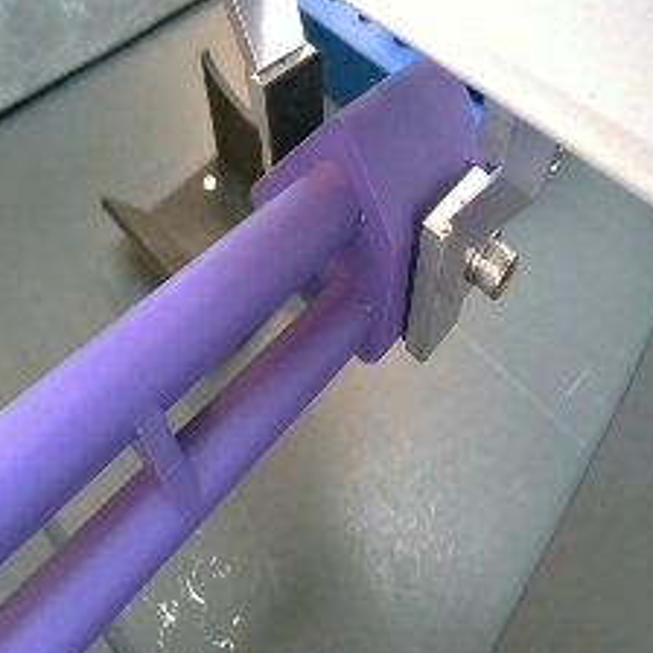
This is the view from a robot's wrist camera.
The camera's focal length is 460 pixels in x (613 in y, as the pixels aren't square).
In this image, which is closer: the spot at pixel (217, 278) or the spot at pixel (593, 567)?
The spot at pixel (217, 278)
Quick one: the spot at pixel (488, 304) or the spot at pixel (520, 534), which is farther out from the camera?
The spot at pixel (488, 304)
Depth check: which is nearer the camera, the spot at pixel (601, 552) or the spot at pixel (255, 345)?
The spot at pixel (601, 552)
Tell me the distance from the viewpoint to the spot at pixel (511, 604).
24.2 centimeters
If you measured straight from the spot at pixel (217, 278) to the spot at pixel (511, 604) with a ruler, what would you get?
22.9 centimeters
